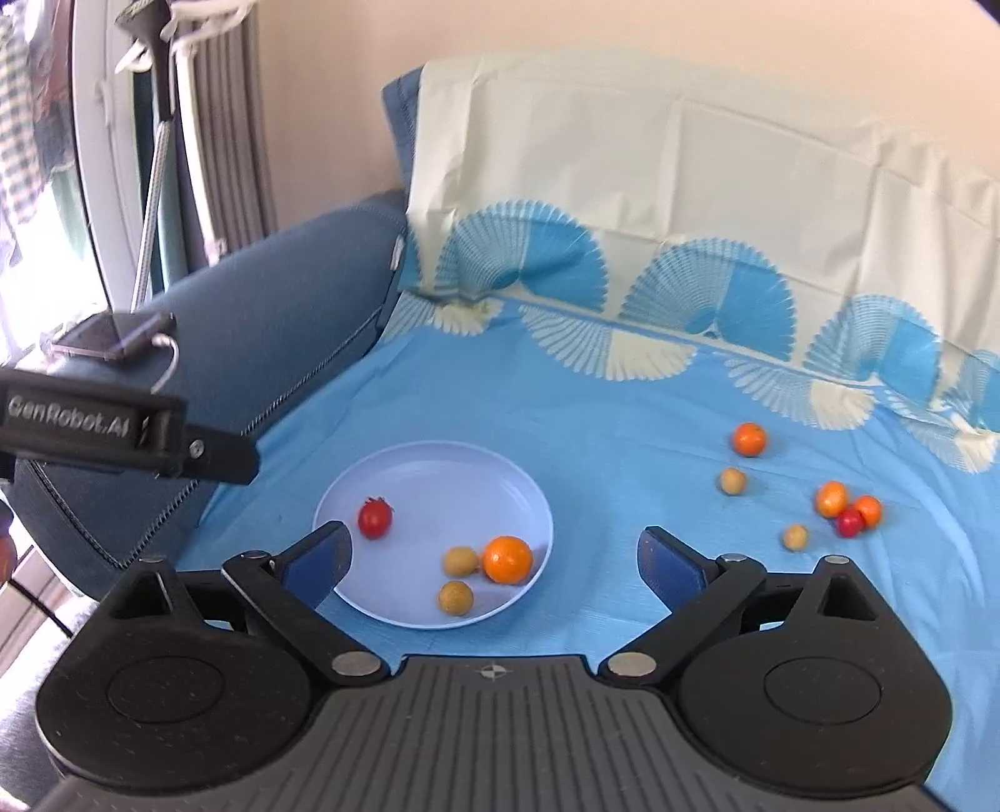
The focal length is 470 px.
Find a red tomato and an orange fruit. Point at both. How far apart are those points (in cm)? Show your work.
Red tomato: pixel (376, 514), depth: about 36.3 cm
Orange fruit: pixel (508, 556), depth: about 33.1 cm
Offset in the image plane: about 10.8 cm
Depth offset = 36.3 - 33.1 = 3.2 cm
Distance = sqrt(offset in the image plane^2 + depth offset^2) = sqrt(10.8^2 + 3.2^2) = 11.3 cm
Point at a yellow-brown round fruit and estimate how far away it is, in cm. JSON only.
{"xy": [456, 599], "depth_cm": 31.2}
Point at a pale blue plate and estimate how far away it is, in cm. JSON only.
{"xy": [453, 495], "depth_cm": 41.1}
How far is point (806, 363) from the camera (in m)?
0.587
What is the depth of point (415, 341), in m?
0.612
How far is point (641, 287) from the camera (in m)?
0.621
